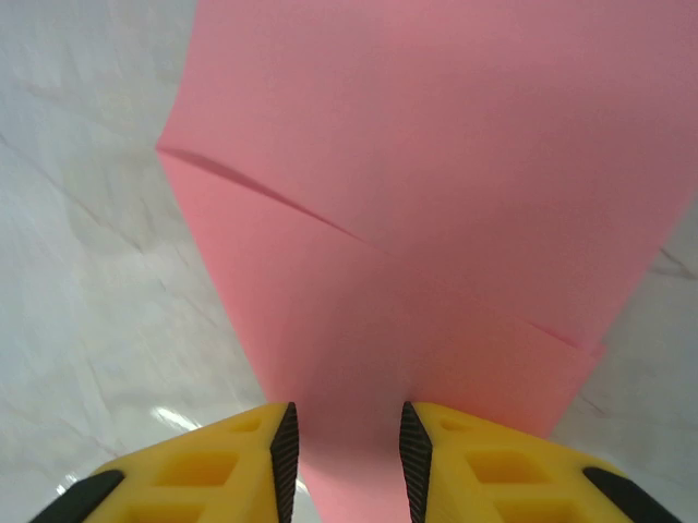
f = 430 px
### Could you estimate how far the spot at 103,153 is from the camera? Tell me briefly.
Roughly 10.5 centimetres from the viewpoint.

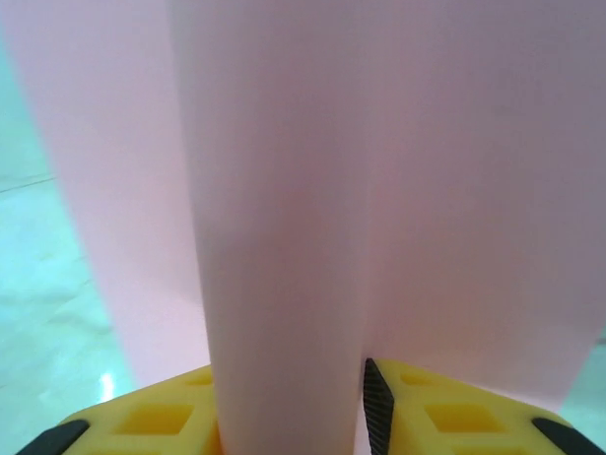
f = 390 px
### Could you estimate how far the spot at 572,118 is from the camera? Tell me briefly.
Roughly 6.7 centimetres from the viewpoint.

